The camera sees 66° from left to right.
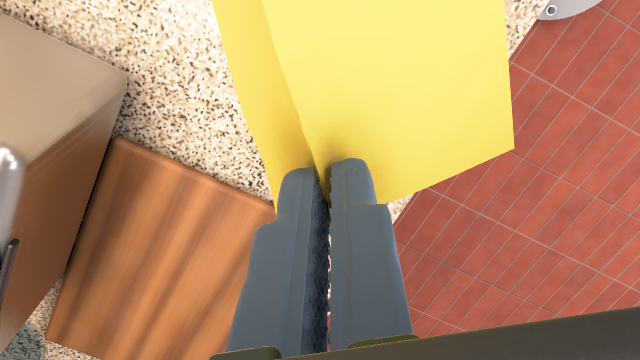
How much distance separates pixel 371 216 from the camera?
4.52 inches

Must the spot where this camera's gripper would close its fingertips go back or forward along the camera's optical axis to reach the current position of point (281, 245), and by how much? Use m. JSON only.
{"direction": "back", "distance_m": 0.040}

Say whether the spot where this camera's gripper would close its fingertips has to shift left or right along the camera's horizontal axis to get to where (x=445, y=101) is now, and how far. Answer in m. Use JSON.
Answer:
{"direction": "right", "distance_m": 0.038}

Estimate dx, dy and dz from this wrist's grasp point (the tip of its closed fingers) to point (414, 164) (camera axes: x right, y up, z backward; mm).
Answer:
(28, 9, -8)

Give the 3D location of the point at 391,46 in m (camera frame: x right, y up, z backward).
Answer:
(0.021, 0.039, -0.146)

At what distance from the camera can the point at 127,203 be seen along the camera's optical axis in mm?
534

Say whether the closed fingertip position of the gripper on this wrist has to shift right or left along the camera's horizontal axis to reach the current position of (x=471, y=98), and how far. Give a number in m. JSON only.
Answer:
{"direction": "right", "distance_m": 0.048}

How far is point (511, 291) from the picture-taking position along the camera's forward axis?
173.2 centimetres

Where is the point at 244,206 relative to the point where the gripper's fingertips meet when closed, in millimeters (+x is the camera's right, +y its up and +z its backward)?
(-84, -25, -379)

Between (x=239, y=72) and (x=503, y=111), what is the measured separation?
0.312ft

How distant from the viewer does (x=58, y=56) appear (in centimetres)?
43.1

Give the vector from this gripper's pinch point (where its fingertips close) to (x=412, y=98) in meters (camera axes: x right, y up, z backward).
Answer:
(0.026, 0.029, -0.002)

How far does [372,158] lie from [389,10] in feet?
0.144

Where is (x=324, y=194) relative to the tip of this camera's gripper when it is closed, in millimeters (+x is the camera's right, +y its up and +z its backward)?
(-2, -1, 10)

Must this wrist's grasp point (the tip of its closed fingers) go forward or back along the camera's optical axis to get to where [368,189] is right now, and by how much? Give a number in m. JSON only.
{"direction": "back", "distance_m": 0.023}

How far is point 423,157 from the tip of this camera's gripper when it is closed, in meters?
0.034

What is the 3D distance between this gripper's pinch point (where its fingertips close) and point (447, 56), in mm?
58

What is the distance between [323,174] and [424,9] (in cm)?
5.9

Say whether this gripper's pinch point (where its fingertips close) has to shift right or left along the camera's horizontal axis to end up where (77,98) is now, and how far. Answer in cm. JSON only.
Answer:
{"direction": "left", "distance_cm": 19.5}

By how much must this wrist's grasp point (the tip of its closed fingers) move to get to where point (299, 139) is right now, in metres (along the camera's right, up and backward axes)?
(-0.009, 0.015, 0.010)
